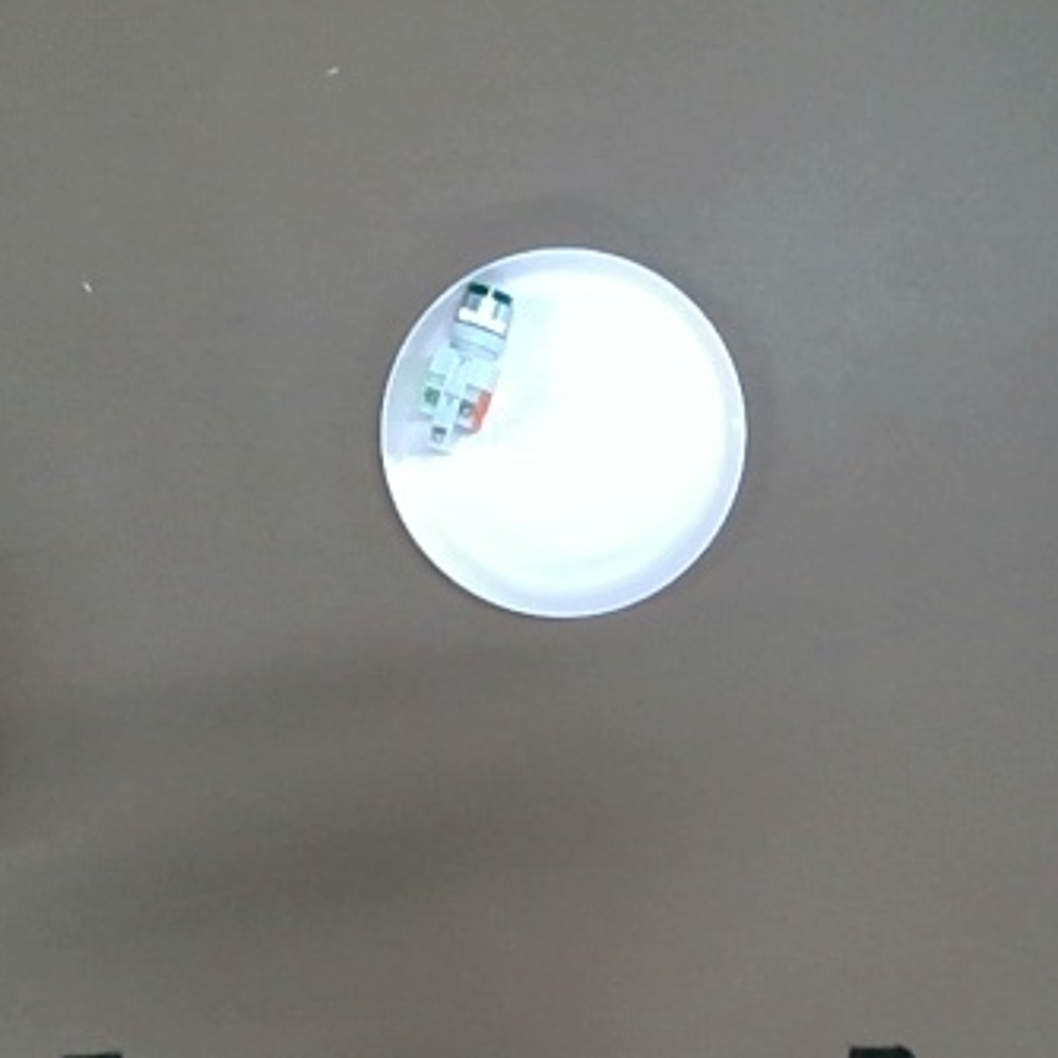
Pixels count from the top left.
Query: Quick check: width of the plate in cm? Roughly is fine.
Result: 18
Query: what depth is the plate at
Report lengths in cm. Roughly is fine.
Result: 63
